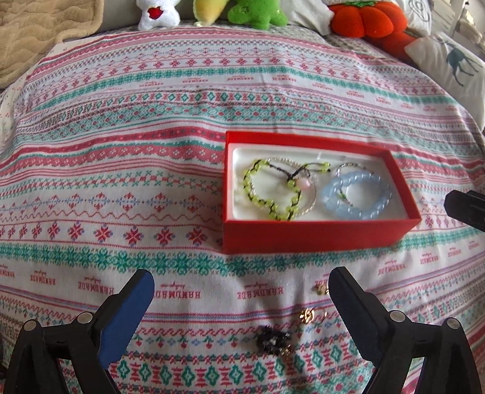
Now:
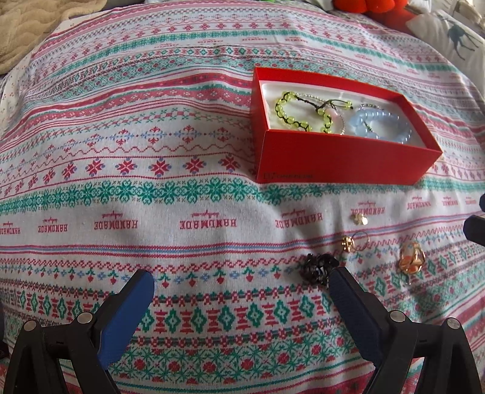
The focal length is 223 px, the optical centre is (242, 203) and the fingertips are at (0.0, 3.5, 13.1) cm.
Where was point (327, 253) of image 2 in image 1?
[282, 327]
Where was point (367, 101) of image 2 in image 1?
[348, 160]
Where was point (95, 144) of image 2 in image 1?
[75, 206]
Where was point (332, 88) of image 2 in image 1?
[310, 148]
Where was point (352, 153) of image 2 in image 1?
[316, 233]
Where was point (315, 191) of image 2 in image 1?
[279, 265]
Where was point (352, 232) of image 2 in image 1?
[313, 303]
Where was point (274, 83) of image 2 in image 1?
[247, 146]
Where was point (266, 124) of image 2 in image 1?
[227, 210]
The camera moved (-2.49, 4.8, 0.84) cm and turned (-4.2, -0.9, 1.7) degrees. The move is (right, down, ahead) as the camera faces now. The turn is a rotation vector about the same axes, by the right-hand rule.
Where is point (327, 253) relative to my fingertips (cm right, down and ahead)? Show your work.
Match in image 1: (282, 327)
Lens distortion: too large to triangulate
Depth by eye ≈ 15.6 cm
Right of the camera ≈ 6.3 cm
Down from the camera ≈ 3.7 cm
From the fingertips = (right, down, depth) − fingertips = (6.3, 3.7, 15.6) − (0.0, 3.5, 13.1) = (6.3, 0.2, 2.5) cm
Between the fingers? no
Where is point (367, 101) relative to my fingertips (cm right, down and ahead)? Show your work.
Match in image 1: (348, 160)
Lens distortion: too large to triangulate
Depth by eye ≈ 19.7 cm
Right of the camera ≈ 13.7 cm
Down from the camera ≈ -11.2 cm
From the fingertips = (right, down, depth) − fingertips = (13.7, -11.2, 19.7) − (0.0, 3.5, 13.1) = (13.7, -14.7, 6.6) cm
Between the fingers? no
